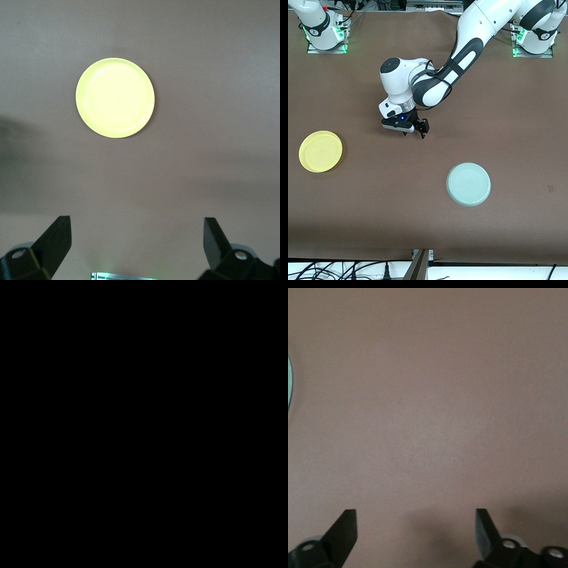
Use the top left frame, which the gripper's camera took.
range to the yellow plate at (x=116, y=97) from gripper tips (cm): 42
